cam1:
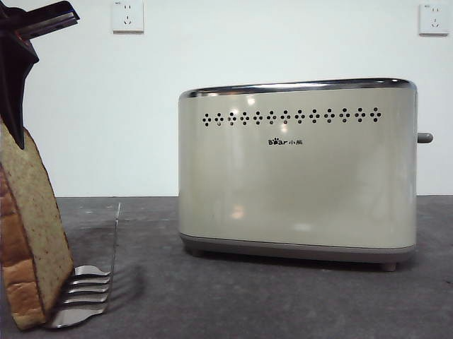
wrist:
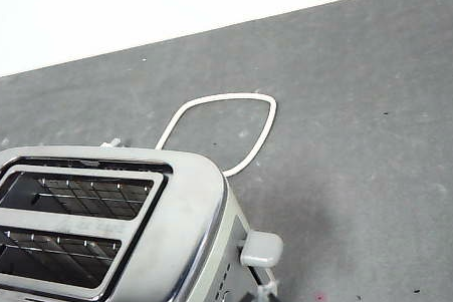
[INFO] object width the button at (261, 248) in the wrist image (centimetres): 2.8
